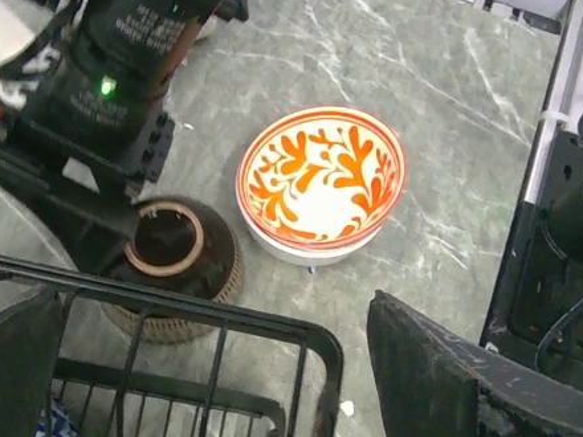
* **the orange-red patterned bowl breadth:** 12 cm.
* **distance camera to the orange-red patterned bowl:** 44 cm.
